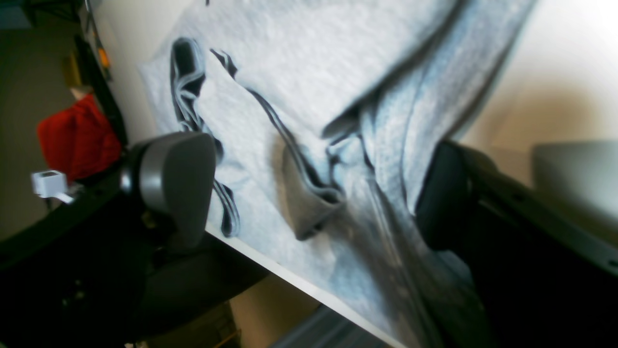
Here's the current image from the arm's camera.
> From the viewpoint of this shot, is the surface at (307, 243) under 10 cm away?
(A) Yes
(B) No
(B)
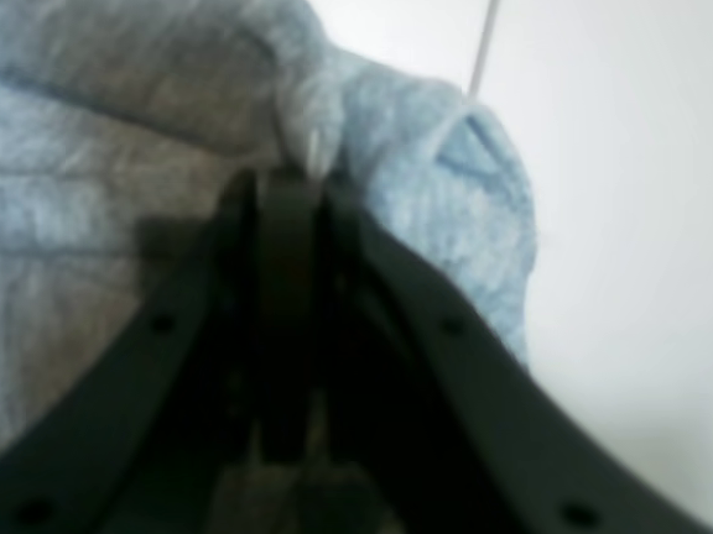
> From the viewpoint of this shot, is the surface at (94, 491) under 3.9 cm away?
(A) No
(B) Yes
(A)
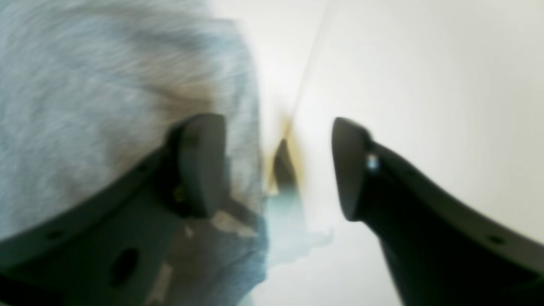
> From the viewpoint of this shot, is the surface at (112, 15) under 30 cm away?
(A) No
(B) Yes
(B)
